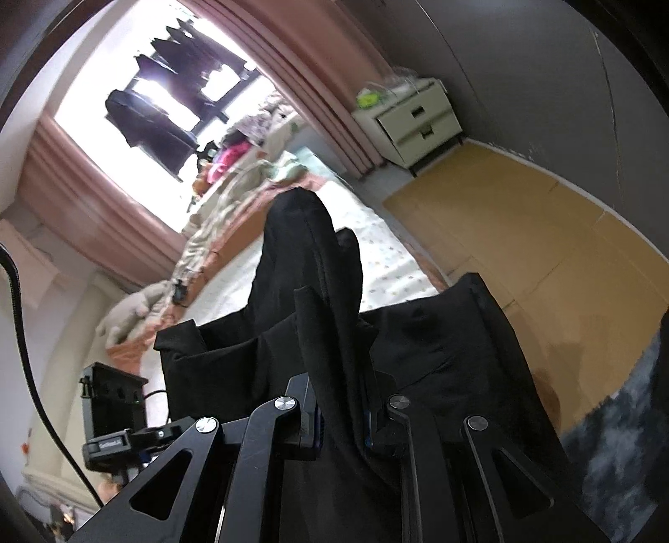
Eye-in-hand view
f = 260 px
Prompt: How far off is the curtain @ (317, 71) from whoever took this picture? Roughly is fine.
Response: 1034mm.

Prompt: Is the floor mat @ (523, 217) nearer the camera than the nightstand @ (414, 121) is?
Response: Yes.

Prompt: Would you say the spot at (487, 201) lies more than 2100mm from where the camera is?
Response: No.

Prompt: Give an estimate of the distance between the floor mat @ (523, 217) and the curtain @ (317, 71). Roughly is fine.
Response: 1246mm.

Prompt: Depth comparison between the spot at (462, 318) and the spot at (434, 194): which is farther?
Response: The spot at (434, 194).

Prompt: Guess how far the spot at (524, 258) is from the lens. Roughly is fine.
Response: 660mm.

